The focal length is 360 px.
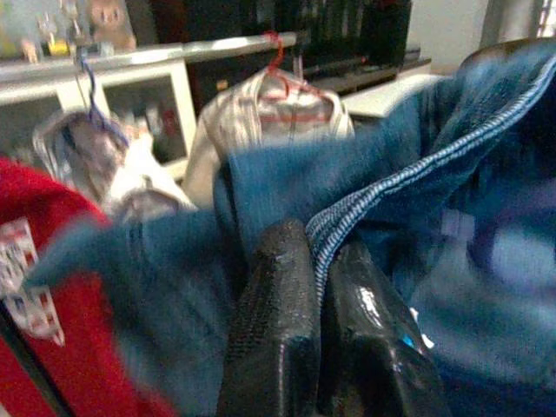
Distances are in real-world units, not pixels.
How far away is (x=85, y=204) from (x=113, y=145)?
0.170m

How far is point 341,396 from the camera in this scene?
0.062m

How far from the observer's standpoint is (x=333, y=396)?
0.205 ft

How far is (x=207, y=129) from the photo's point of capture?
0.833 meters

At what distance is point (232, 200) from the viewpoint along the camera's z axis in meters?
0.112

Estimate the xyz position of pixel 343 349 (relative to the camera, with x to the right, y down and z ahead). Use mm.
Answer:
(11, 25, 62)

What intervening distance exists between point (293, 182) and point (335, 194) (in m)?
0.015

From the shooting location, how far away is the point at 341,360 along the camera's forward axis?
6.2 centimetres

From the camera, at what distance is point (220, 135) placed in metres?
0.816

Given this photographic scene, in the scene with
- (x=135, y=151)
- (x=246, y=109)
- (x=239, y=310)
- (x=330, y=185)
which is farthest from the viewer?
(x=246, y=109)

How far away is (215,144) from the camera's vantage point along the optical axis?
2.739 ft

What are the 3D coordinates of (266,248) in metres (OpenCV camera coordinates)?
(-0.003, 0.008, 0.073)

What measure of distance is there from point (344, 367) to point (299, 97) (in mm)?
769

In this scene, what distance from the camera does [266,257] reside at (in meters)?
0.071

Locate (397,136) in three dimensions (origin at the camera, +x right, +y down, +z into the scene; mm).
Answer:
(38, -23, 115)

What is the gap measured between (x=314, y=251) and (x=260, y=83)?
770mm

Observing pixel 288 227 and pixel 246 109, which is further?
pixel 246 109

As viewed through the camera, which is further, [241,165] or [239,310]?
[241,165]

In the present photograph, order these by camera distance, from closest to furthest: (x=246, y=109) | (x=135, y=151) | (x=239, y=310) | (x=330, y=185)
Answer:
(x=239, y=310)
(x=330, y=185)
(x=135, y=151)
(x=246, y=109)

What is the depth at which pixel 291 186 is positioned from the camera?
4.33 inches

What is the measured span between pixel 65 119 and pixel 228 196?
55.7cm

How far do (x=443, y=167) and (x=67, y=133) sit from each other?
0.618 meters
